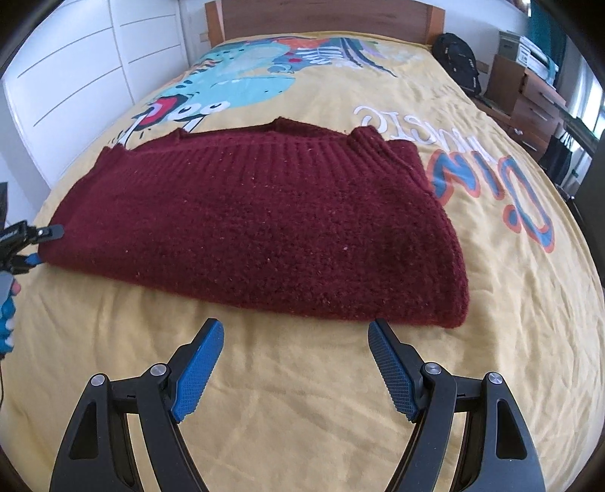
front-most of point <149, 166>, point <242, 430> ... point <242, 430>
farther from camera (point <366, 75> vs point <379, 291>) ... point <366, 75>
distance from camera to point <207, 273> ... 0.16 meters
